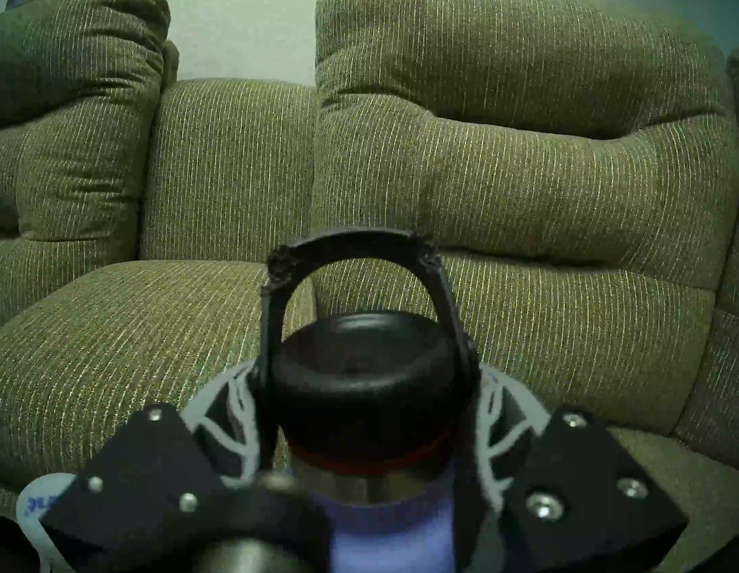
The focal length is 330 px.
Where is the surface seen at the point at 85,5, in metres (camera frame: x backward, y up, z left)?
(-0.352, 0.441, 0.453)

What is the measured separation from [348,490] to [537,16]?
0.576 metres

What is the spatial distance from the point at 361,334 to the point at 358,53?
504 millimetres

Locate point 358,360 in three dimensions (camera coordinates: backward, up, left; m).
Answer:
(-0.085, -0.019, 0.003)

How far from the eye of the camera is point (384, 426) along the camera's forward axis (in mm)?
78

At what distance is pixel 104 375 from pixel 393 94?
1.574ft

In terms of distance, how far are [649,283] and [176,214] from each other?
716 mm

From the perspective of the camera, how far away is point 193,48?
71.2 cm

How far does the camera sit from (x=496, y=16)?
391 mm

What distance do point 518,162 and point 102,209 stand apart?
603mm

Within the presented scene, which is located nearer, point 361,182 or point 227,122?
point 361,182

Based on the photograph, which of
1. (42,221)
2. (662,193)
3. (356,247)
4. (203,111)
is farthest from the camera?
(203,111)

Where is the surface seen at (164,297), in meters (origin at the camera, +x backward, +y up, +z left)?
(-0.313, -0.012, 0.206)

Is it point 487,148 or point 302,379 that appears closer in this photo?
point 302,379

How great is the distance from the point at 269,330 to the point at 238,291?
0.921 feet

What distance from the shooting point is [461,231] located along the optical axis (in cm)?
45.8

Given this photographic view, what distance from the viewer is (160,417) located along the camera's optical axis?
0.242ft

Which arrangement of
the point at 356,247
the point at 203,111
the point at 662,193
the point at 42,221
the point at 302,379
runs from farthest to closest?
1. the point at 203,111
2. the point at 42,221
3. the point at 662,193
4. the point at 356,247
5. the point at 302,379

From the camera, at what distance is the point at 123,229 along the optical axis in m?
0.477

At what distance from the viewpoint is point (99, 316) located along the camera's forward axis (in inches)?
10.38

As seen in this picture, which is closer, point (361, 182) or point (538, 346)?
point (538, 346)

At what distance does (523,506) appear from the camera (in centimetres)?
5.4

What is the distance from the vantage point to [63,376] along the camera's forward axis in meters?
0.193
